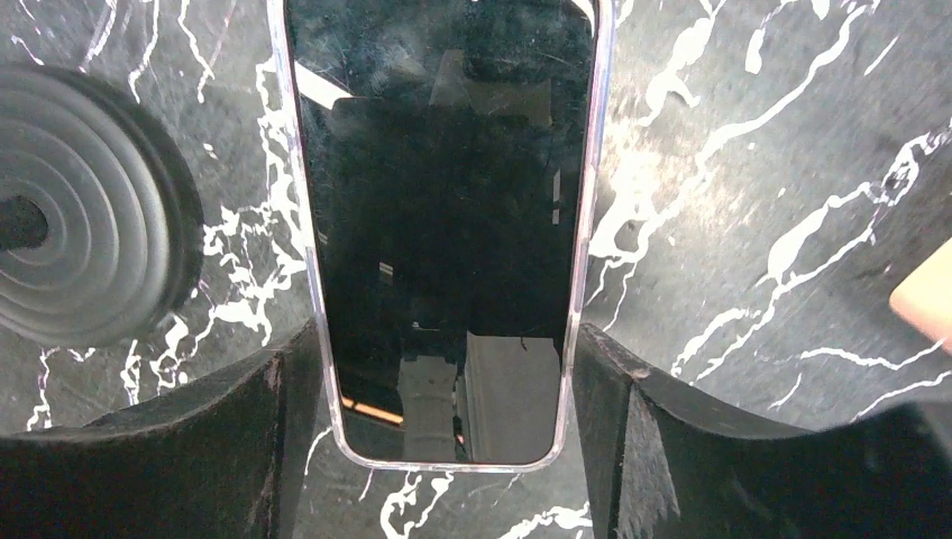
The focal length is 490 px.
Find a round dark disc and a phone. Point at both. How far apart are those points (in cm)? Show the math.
Round dark disc: pixel (90, 286), depth ≈ 19.4 cm
Phone: pixel (450, 87), depth ≈ 11.0 cm
Gap in the image plane ≈ 15.7 cm
Depth gap = 19.4 - 11.0 = 8.4 cm
Distance = √(gap in the image plane² + depth gap²) = √(15.7² + 8.4²) = 17.8 cm
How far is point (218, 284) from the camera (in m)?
0.199
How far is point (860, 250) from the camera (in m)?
0.163
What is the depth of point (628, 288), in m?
0.177
